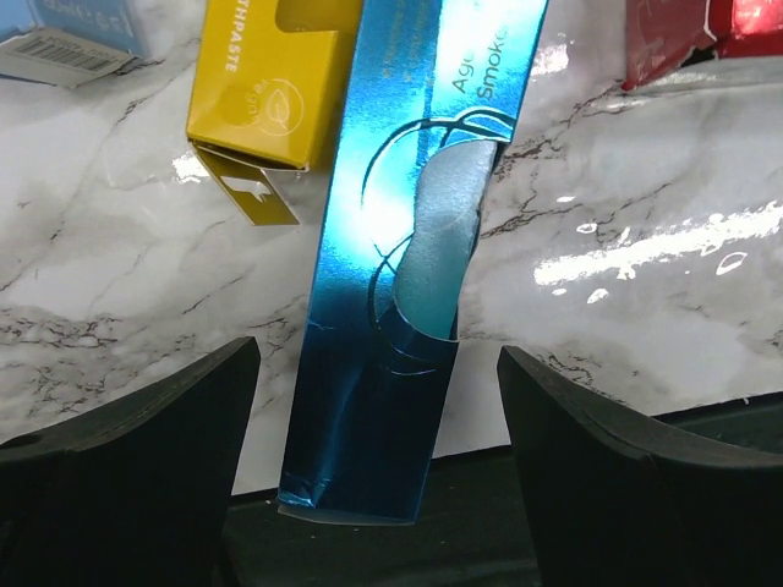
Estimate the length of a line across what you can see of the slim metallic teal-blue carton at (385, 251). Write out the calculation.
True size: about 3.6 cm
Opposite edges: (320, 239), (468, 268)
Apparent size = sqrt((468 - 320)^2 + (268 - 239)^2) = 151 px
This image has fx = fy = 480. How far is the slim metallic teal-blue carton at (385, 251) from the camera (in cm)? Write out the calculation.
Distance = focal length * true size / apparent size = 480 * 3.6 / 151 = 11.4 cm
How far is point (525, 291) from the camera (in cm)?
16.3
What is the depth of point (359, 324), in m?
0.118
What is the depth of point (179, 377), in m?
0.118
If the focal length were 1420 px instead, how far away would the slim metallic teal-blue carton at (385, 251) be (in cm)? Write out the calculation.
Distance = focal length * true size / apparent size = 1420 * 3.6 / 151 = 33.9 cm
